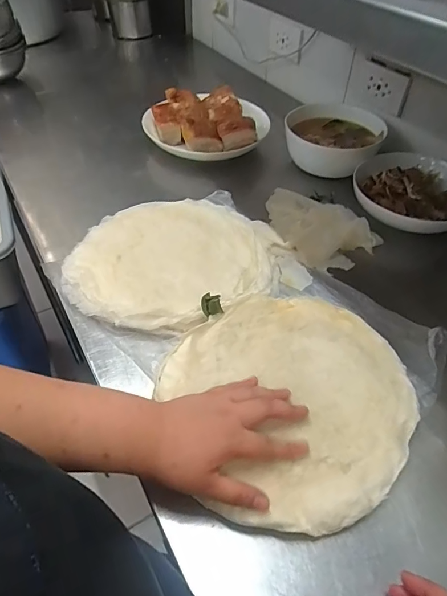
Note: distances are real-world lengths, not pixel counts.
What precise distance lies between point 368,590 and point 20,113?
1.255 meters

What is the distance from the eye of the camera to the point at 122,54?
4.440 feet

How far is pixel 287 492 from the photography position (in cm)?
37.9

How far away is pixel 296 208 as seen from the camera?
69.4 cm

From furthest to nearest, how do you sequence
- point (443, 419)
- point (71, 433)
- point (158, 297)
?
point (158, 297), point (443, 419), point (71, 433)

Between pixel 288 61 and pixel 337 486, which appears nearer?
pixel 337 486

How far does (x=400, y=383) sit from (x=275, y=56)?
2.893 ft

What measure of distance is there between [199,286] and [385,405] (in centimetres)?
27.4

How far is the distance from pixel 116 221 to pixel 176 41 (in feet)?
3.111

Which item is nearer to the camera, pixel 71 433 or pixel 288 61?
pixel 71 433

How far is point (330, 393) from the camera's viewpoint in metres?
0.446

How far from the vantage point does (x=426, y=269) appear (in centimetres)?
68.7

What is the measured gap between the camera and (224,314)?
0.503 metres

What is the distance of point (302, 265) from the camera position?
0.612 m

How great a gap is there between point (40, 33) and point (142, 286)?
113.0 centimetres

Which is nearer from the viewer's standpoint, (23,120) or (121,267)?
(121,267)

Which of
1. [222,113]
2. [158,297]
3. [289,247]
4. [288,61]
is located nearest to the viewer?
[158,297]

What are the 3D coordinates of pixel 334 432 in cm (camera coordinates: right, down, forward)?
(11.1, 13.5, 41.7)

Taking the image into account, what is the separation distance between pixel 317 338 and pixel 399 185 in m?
0.365

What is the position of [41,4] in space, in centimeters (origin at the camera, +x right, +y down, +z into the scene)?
(-51.3, -82.8, 117.0)

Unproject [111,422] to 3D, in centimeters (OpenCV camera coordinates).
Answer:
(-9.3, 10.3, 34.5)

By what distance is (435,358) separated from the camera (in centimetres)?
49.6

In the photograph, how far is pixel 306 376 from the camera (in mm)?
462
